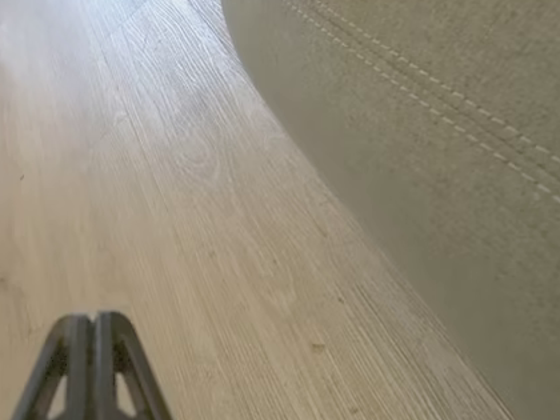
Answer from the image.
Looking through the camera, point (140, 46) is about 118.5 centimeters away.
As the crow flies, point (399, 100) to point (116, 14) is 117.6 centimeters.
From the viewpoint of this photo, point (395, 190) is 26.3 centimeters away.
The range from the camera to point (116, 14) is 131.9 centimeters.
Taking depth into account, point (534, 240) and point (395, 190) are 5.8 centimeters apart.
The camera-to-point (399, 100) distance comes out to 26.0 centimeters.
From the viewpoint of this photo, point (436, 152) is 24.5 centimeters away.
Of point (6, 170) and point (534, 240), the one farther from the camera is point (6, 170).
